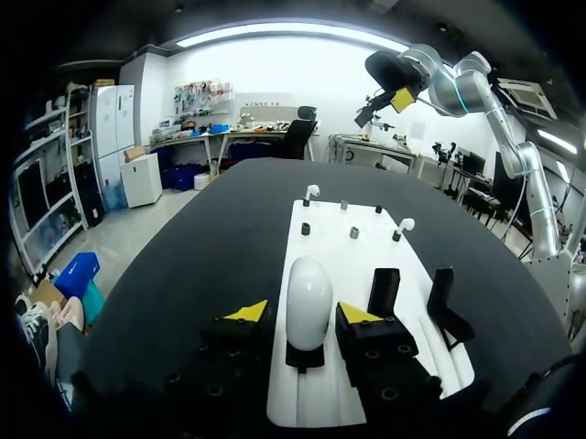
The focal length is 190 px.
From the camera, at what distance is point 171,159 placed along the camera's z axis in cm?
263.5

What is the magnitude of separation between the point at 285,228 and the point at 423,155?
2.98 meters

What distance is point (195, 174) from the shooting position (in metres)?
2.34

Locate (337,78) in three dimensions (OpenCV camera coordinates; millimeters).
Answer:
(469, -2315, 2237)

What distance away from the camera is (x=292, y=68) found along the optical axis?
84.88 inches

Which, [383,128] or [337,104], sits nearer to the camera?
[383,128]

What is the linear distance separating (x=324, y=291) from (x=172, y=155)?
3.72m

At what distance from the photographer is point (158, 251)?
0.618 feet

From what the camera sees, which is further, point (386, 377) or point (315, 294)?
point (315, 294)

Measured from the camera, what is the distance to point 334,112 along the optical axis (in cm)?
252.5

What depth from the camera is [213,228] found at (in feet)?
0.80

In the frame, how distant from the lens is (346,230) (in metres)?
0.25

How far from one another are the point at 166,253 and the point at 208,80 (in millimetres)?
3469

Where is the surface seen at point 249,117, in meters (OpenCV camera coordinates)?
(-0.867, -1.721, 2.494)

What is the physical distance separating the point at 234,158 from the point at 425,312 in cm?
274.9

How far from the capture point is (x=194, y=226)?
0.24m

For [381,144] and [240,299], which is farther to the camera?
[381,144]

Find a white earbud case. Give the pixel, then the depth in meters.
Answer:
(309,296), 0.084 meters
